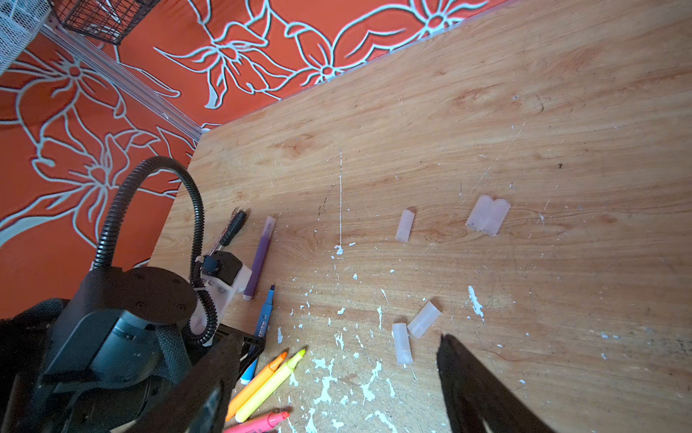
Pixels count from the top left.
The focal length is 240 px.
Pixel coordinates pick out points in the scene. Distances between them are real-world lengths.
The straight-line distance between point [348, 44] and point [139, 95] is twenty-four inches.
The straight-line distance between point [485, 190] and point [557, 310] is five inches.
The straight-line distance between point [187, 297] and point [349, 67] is twenty inches.
